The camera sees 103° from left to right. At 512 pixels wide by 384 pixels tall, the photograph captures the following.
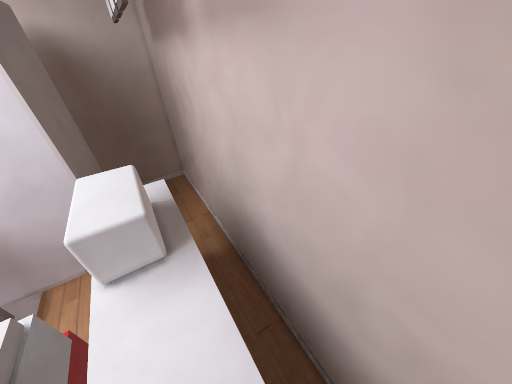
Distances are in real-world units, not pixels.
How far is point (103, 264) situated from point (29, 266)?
161.4 cm

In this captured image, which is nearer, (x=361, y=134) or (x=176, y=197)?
(x=361, y=134)

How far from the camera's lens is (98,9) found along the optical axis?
2133 millimetres

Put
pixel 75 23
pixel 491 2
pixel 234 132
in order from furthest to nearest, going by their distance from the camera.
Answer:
pixel 75 23 > pixel 234 132 > pixel 491 2

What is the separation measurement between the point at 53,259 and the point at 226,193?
1621 millimetres

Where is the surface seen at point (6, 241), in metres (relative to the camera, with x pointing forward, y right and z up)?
(1.558, -1.892, -0.375)

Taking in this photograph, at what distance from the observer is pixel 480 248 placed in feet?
1.32

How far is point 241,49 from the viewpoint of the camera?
85.4 cm

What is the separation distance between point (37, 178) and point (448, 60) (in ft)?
7.26

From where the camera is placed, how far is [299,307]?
1.27 metres

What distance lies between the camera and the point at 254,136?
1.01 m

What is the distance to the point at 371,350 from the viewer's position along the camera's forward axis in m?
0.81

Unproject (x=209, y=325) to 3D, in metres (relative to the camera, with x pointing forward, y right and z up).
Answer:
(0.726, -0.164, -0.472)

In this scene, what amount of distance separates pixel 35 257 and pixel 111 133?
1.64m

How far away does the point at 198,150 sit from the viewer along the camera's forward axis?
2102mm

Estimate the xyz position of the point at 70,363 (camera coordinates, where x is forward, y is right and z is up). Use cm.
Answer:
(104.6, -94.5, -87.3)

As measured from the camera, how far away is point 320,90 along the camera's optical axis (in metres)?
0.59

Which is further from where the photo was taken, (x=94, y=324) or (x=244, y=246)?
(x=244, y=246)

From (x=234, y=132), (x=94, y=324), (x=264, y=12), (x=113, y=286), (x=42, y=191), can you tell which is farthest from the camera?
(x=42, y=191)

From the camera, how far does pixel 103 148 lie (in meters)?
2.73

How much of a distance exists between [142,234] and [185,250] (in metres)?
0.23

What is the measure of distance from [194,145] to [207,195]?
0.63m
